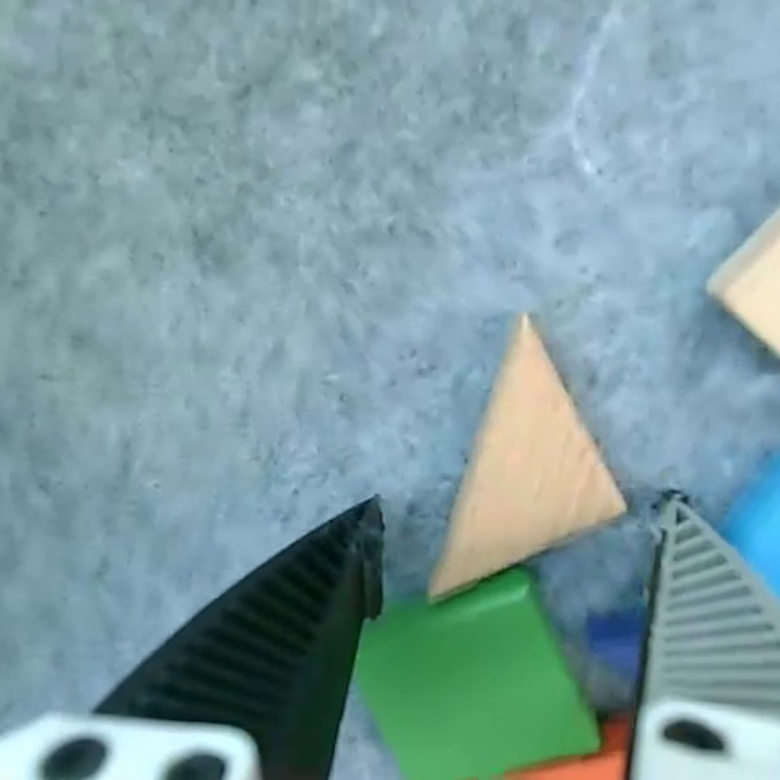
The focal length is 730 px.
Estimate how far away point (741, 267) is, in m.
0.099
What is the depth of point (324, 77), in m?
0.100
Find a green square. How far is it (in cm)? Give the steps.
Position in the image: (467, 676)
Edges: (372, 716), (566, 656)
Apparent span = √((566 − 372)² + (716 − 656)²) = 203 px
Real span ≈ 3.6 cm
Distance from the camera = focal length × real span / apparent span = 730 × 3.6 / 203 = 12.9 cm
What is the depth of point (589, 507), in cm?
11.5
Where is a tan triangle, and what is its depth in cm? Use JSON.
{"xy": [532, 462], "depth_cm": 11.3}
